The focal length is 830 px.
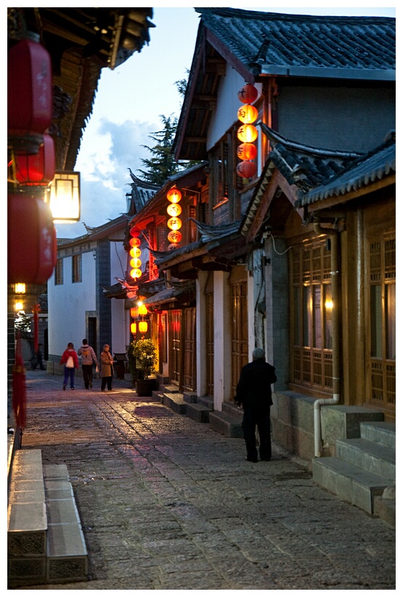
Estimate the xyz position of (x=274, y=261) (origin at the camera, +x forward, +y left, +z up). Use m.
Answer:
(13.82, -1.21, 0.62)

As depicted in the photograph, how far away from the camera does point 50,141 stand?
5.98 metres

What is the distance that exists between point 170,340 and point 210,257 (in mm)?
10504

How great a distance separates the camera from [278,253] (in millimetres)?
13727

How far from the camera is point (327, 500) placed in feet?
31.8

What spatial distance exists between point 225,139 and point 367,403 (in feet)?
32.2

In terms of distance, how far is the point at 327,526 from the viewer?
8.55 meters

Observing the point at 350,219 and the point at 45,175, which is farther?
the point at 350,219

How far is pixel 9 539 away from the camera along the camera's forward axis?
6.79 meters

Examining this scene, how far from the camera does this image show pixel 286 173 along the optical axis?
11.6 m

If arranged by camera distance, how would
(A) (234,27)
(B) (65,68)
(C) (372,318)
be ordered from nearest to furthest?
(B) (65,68) < (C) (372,318) < (A) (234,27)

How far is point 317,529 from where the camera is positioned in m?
8.48

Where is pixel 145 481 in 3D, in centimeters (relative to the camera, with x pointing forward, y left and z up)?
(1123, 76, -246)

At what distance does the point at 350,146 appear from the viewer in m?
14.8

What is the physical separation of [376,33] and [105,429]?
9.97 meters

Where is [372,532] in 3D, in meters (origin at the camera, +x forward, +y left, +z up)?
(8.17, -1.67, -2.29)

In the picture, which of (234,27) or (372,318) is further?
(234,27)

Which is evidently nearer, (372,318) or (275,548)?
(275,548)

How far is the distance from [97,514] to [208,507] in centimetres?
127

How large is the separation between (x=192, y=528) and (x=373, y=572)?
225 centimetres

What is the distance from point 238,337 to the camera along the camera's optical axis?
17.1m

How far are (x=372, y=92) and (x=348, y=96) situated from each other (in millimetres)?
467

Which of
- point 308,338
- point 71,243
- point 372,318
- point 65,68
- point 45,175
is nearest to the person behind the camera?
point 45,175
